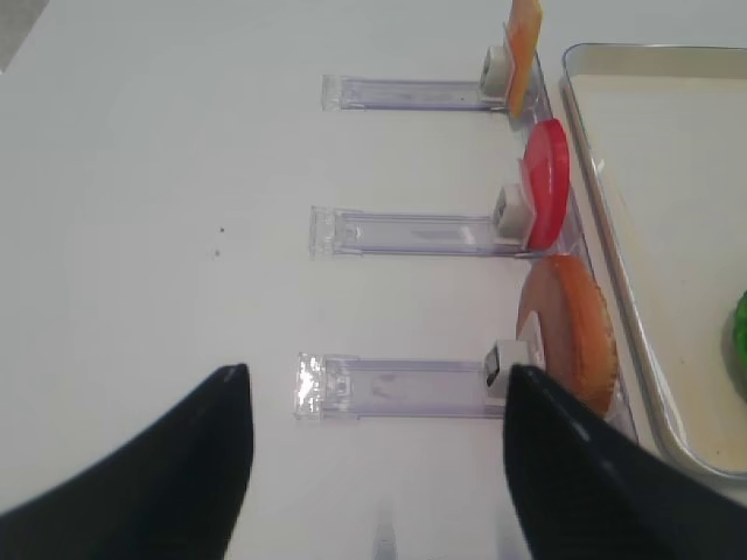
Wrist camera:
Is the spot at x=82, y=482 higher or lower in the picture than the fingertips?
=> Lower
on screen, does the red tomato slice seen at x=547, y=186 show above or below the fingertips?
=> Above
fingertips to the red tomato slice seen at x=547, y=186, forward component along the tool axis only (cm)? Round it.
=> 20
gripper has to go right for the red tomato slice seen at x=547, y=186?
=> Yes
